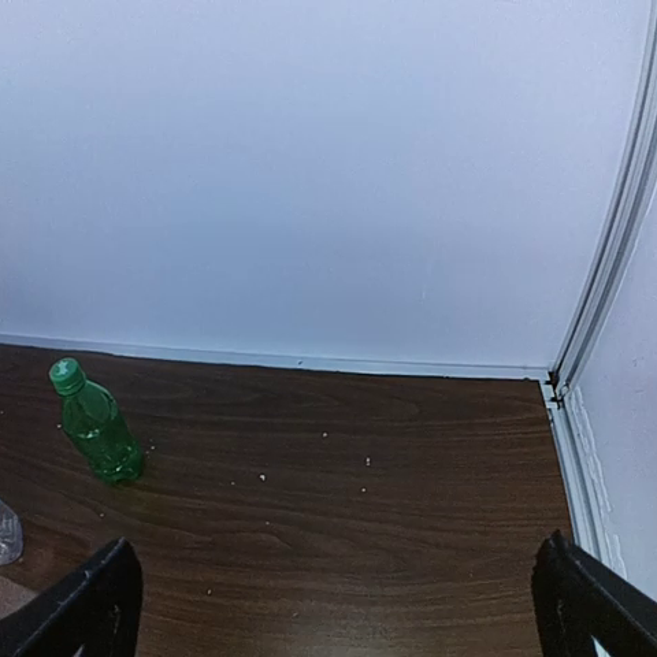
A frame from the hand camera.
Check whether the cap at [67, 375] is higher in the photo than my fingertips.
Yes.
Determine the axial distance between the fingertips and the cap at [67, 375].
25.1 centimeters or so.
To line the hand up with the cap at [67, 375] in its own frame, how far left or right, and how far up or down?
Shift 23.4 centimeters left and 9.8 centimeters down.
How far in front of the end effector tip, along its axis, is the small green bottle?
Approximately 25.8 centimeters.
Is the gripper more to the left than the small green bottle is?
no
